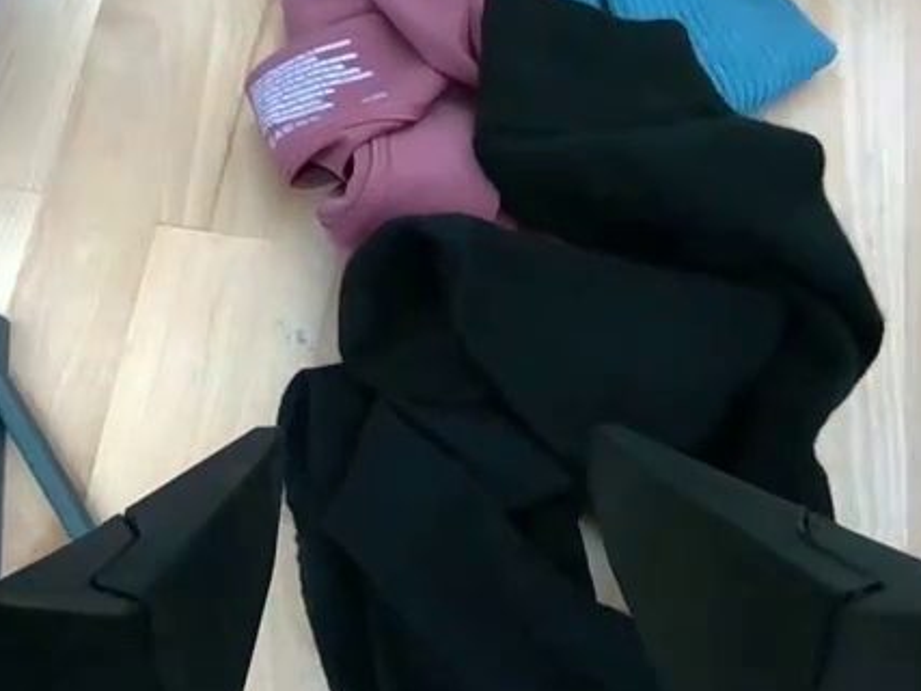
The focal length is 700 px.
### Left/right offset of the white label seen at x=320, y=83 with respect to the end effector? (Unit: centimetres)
2.6 centimetres to the left

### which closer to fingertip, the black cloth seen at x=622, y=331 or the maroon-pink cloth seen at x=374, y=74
the black cloth

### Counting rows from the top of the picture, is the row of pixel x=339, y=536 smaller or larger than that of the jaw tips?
larger

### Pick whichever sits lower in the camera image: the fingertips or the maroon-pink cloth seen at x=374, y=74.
the fingertips

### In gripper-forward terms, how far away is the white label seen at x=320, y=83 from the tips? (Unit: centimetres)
about 16.0 centimetres

